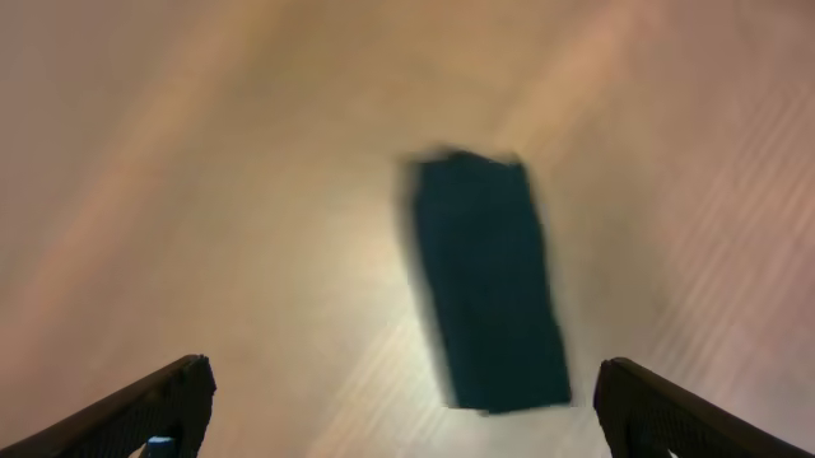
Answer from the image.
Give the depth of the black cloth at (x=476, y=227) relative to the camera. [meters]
0.345 m
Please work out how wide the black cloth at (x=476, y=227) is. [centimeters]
9.3 cm
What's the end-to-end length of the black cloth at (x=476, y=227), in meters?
0.213 m
